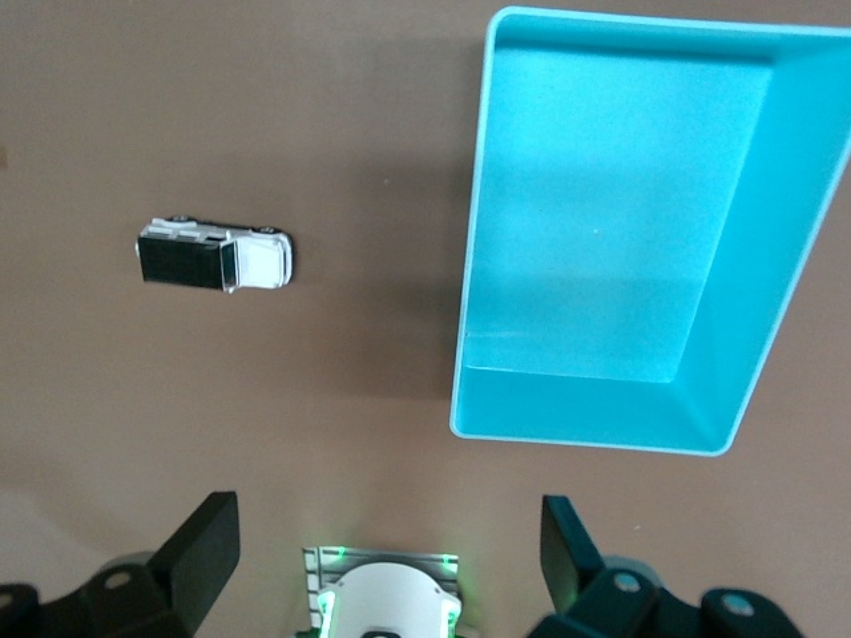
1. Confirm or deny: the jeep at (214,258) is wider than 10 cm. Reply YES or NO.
NO.
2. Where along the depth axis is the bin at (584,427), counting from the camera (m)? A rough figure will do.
0.46 m.
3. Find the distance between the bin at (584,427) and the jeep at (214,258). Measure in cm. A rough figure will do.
35 cm.
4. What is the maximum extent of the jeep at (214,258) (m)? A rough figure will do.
0.13 m.
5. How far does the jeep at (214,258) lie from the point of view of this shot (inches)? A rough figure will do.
17 in.
